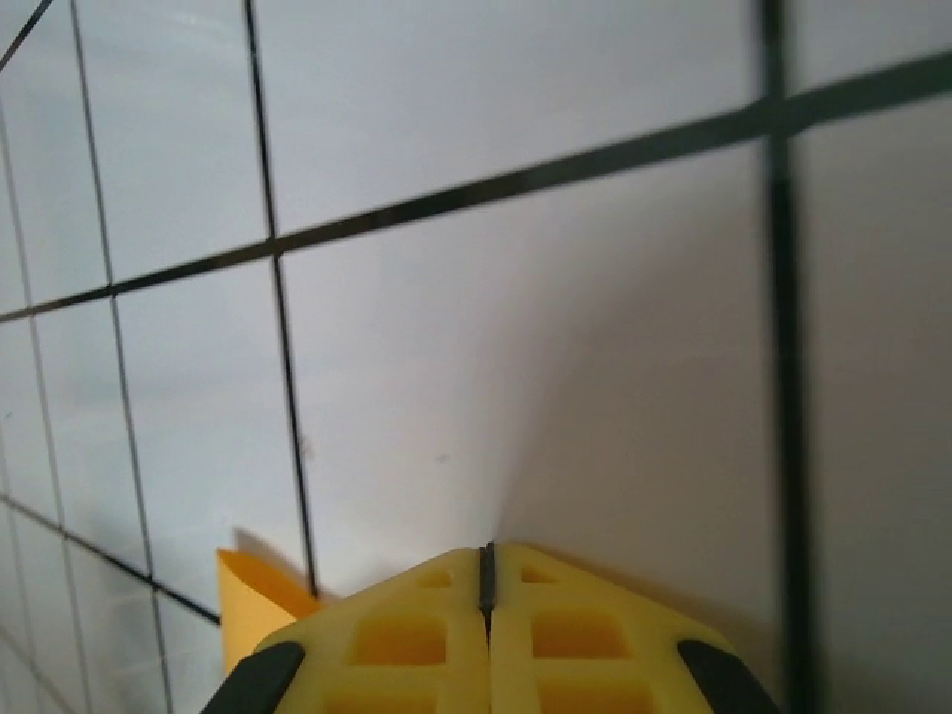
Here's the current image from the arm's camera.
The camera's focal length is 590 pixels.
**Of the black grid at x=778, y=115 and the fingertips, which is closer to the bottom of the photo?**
The fingertips

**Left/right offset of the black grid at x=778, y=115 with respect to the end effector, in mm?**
Right 31 mm

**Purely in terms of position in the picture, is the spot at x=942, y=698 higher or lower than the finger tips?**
Lower

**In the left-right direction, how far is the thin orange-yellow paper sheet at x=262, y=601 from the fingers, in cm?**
Left 5.2 cm

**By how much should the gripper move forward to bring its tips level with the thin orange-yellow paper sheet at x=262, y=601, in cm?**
2.9 cm

